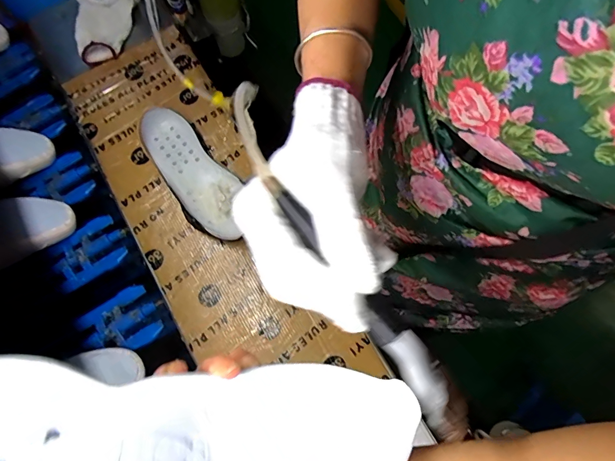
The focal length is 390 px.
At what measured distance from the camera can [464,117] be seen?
228 mm

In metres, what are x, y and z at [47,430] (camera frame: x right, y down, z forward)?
(-0.114, 0.088, 0.171)

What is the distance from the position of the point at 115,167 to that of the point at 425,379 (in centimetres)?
59.5

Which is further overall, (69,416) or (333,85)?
(333,85)

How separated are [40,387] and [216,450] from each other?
0.088 metres

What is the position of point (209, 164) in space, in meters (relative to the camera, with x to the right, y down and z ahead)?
(-0.153, -0.103, 0.610)

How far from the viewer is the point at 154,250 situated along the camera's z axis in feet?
1.966

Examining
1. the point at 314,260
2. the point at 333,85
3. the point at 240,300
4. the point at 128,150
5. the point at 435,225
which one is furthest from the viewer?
the point at 128,150

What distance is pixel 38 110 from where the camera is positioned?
2.236ft

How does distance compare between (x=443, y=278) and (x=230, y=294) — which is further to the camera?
(x=230, y=294)

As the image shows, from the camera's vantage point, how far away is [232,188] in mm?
595

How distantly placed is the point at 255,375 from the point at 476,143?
0.641ft

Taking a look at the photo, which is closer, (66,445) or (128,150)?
(66,445)

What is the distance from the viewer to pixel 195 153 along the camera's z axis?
0.617 metres

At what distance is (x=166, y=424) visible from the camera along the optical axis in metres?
0.197

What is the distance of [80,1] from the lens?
0.646 metres

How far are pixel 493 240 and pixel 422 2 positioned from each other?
207mm

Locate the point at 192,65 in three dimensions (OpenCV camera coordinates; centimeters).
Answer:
(-19.8, -28.3, 67.1)

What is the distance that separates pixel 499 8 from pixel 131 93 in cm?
62.8

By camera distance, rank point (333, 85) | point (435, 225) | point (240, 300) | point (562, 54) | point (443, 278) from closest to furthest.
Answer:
point (562, 54)
point (333, 85)
point (435, 225)
point (443, 278)
point (240, 300)

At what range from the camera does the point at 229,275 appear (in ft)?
1.929

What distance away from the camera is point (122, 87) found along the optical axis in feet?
2.156

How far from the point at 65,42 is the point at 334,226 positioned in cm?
71.3
